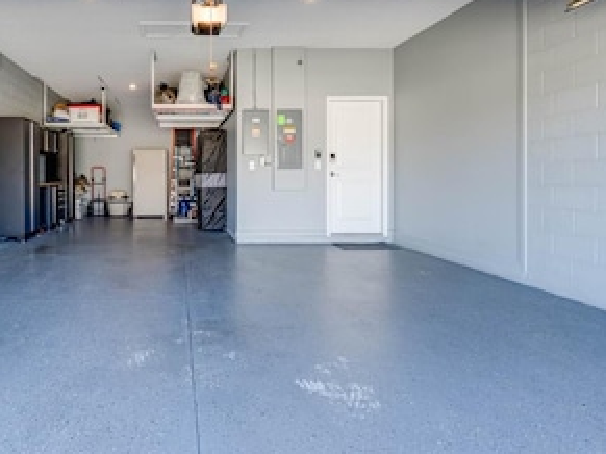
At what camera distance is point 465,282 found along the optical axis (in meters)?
5.44

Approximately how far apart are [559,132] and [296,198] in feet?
11.6

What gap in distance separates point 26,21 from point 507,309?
18.8ft

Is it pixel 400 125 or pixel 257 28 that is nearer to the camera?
pixel 257 28

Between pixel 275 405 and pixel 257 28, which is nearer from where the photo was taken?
pixel 275 405

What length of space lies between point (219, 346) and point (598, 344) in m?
2.36

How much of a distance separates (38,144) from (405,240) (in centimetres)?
610

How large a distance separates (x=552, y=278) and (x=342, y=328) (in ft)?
7.96

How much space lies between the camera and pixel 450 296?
476 cm

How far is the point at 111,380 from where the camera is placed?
239cm

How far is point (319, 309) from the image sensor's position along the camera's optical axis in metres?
4.04

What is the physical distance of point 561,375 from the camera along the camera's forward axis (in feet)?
10.1

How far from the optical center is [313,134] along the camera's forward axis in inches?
295

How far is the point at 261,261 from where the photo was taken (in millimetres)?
6114

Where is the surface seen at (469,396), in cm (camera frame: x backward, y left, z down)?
(-265, -71, 77)

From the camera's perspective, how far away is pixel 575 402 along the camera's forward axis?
273 centimetres

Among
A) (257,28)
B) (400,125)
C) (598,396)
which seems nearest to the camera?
(598,396)

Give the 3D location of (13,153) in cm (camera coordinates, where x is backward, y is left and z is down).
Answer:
(-666, 452, -114)

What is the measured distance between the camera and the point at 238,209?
24.8 ft

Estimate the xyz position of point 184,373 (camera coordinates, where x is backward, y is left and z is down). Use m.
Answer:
(-2.56, 0.65, 0.76)

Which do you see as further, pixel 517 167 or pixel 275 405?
pixel 517 167

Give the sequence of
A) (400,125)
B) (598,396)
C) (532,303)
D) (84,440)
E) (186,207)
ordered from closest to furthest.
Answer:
1. (84,440)
2. (598,396)
3. (532,303)
4. (400,125)
5. (186,207)

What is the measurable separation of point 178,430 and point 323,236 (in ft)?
19.1
